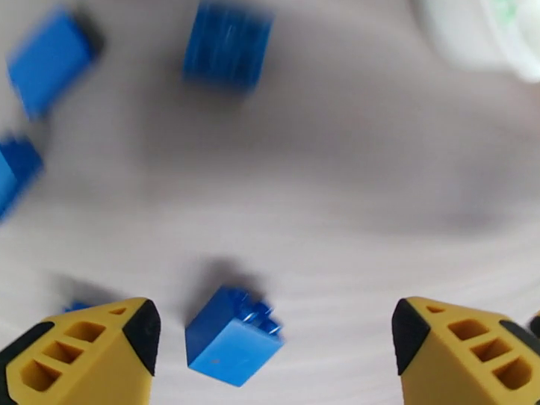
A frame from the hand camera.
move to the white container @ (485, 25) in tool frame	right 9.6 cm, up 9.6 cm, forward 6.0 cm
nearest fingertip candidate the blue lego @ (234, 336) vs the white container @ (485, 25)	the blue lego
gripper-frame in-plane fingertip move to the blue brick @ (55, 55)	left 8.9 cm, up 8.1 cm
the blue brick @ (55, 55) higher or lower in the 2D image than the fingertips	higher
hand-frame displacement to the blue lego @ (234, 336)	left 1.6 cm, down 3.5 cm, forward 1.8 cm
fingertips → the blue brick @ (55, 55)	13.2 cm
